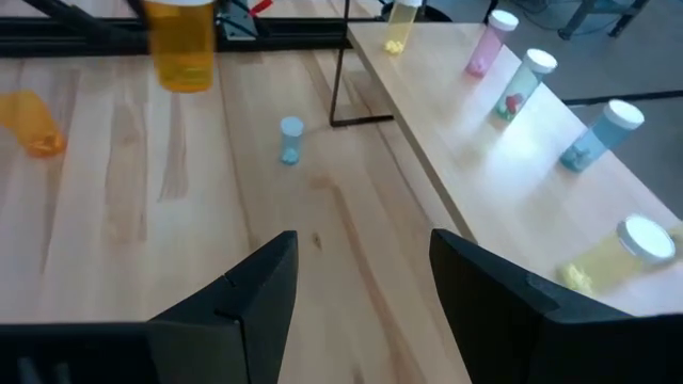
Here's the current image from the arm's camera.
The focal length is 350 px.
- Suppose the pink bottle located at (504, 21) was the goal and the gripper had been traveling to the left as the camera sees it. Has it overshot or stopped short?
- Overshot.
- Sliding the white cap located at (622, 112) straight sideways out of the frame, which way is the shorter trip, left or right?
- Right.
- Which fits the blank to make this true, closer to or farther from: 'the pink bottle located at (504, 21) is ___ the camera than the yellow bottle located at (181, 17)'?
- Farther from.
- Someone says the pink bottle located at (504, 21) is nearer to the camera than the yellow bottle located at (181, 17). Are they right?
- No.
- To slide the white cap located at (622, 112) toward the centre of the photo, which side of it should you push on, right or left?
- Right.
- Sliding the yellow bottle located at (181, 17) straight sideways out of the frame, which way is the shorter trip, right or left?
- Left.
